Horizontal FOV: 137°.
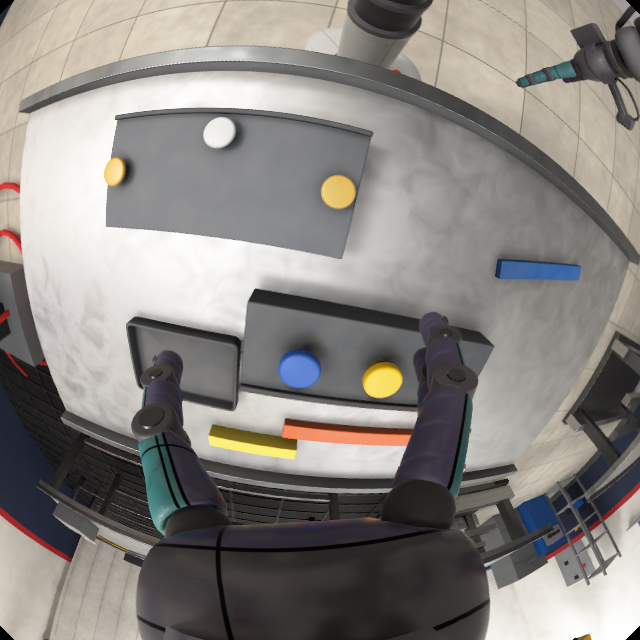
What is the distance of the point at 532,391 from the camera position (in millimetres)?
452

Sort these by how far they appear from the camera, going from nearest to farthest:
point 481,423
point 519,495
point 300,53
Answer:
point 300,53 < point 481,423 < point 519,495

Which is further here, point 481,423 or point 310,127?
point 481,423

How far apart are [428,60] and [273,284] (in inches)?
49.39

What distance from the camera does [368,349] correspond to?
1.039ft

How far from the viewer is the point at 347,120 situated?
0.798 ft

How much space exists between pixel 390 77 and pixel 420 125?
0.235ft

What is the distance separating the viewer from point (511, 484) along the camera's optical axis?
2.384 m

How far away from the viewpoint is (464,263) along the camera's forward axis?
32.3cm

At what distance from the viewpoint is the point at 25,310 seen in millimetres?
986

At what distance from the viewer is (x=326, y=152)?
0.706ft

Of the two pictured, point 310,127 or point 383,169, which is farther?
point 383,169

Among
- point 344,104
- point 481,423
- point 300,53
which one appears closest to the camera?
point 300,53

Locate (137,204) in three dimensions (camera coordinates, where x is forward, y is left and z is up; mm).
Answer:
(222, 197, 124)

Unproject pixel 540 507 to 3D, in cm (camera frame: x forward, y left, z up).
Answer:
(278.0, -400.3, -340.4)

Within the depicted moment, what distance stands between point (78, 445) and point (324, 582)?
2.442 metres

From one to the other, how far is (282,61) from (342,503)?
266.0 cm

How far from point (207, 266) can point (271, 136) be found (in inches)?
7.01

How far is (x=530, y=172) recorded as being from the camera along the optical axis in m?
0.261

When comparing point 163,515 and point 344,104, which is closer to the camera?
point 163,515

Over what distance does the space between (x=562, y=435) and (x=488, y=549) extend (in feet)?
8.487

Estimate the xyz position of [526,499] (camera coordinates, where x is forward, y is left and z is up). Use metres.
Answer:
(2.926, -3.635, -3.160)

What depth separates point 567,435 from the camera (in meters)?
2.048
